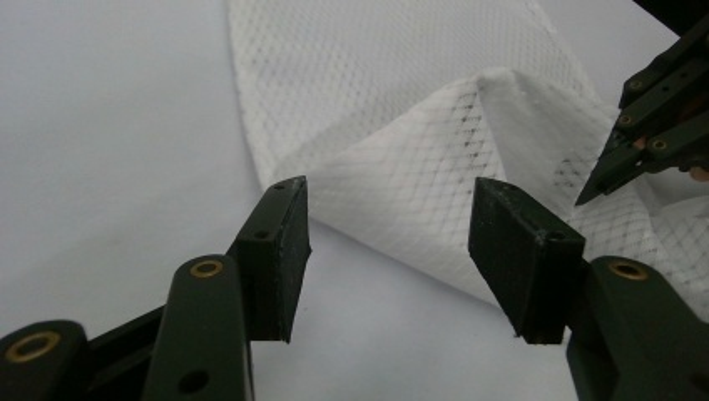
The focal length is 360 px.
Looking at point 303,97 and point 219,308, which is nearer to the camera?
point 219,308

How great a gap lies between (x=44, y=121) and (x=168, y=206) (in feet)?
0.211

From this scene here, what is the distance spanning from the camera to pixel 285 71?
20.8 centimetres

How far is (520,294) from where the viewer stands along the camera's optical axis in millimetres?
79

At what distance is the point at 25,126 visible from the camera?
5.97 inches

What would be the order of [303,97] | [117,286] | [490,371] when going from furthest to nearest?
[303,97], [490,371], [117,286]

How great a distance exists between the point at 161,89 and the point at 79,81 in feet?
0.112

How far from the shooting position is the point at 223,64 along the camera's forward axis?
0.649 feet

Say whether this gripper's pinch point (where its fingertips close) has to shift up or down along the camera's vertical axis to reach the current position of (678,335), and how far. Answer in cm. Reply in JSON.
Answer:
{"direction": "down", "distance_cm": 1.9}

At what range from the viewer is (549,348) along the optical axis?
0.609ft

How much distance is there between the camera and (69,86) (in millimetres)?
165

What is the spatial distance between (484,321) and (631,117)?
126 millimetres

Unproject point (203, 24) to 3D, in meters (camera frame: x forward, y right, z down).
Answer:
(0.205, -0.086, -0.101)

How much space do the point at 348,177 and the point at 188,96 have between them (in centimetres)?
9.3

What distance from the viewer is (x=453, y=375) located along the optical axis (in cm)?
16.4

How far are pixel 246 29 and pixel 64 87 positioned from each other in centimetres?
9.8

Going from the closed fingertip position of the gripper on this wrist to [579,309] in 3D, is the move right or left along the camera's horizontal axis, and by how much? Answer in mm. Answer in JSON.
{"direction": "right", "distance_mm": 36}

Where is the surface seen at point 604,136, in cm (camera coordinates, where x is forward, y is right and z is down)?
(18.7, 12.9, -3.4)

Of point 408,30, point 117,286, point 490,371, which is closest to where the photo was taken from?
point 117,286

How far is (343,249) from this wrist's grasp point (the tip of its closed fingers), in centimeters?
6.7

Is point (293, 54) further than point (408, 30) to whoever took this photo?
No

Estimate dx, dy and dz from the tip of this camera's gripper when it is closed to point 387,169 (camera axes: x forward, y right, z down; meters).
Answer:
(0.058, 0.005, -0.017)

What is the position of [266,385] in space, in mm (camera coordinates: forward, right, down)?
(140, -34, 71)

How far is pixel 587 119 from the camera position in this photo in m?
0.187

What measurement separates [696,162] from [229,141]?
227 mm

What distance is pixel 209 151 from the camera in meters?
0.173

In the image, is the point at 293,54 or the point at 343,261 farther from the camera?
the point at 293,54
